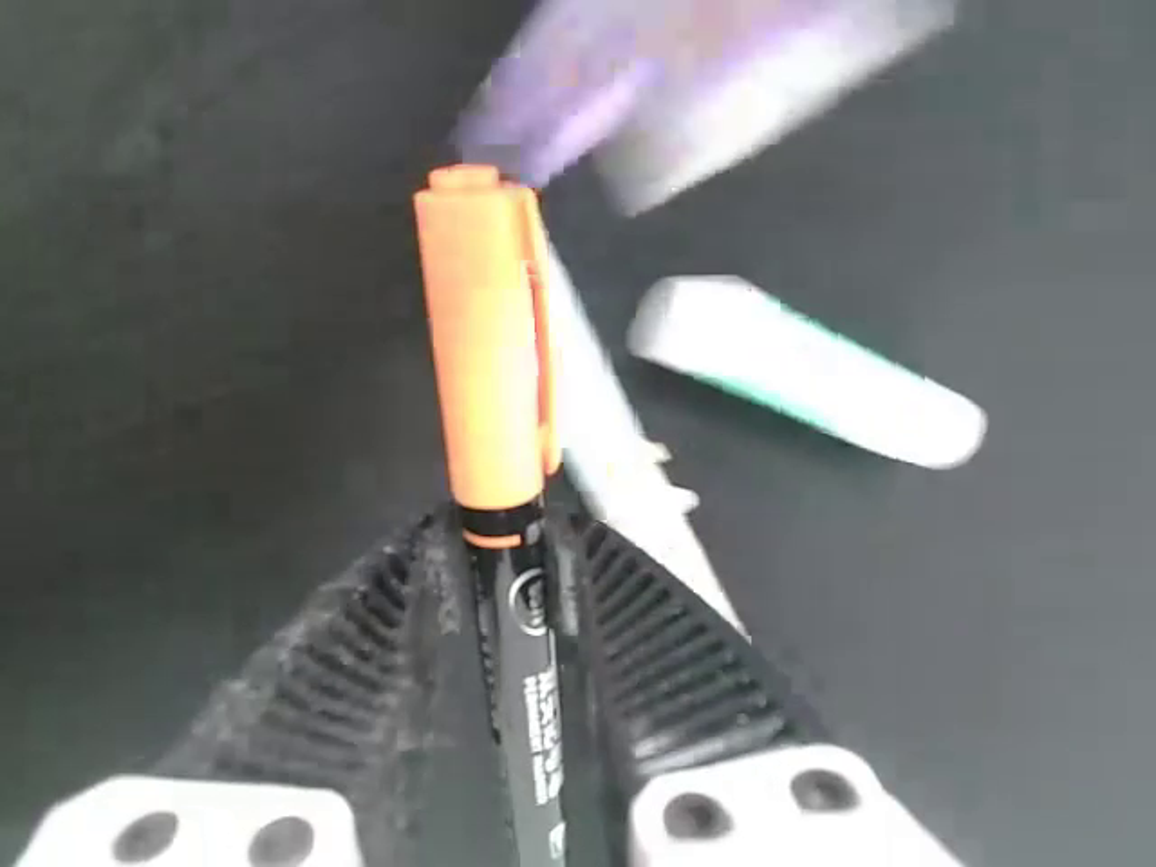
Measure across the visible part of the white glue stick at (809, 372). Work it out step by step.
Actual size: about 2.4 cm
Opposite edges: (793, 415), (828, 328)
Size in the image = sqrt((828 - 793)^2 + (415 - 328)^2) = 94 px
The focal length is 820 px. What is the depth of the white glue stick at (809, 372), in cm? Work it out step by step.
Depth = focal length * actual size / size in the image = 820 * 2.4 / 94 = 20.9 cm
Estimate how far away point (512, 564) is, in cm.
12.6
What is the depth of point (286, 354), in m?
0.175
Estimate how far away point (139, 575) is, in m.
0.172
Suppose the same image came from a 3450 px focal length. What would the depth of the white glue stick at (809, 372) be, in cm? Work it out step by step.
Depth = focal length * actual size / size in the image = 3450 * 2.4 / 94 = 88.1 cm
